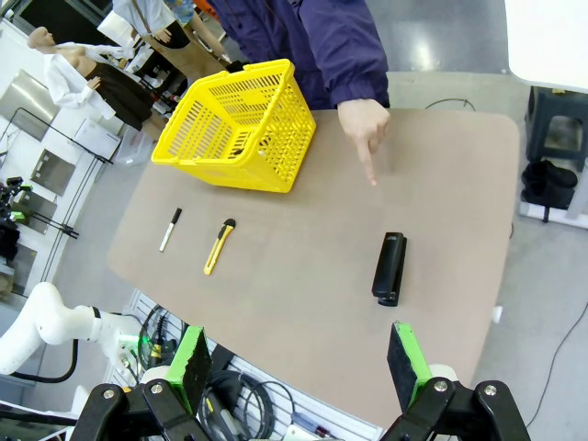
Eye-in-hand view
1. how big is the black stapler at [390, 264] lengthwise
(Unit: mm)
120 millimetres
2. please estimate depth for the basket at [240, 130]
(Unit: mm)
909 millimetres
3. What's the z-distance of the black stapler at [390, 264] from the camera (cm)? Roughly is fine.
50 centimetres
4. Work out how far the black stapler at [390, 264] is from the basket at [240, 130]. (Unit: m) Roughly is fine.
0.61 metres
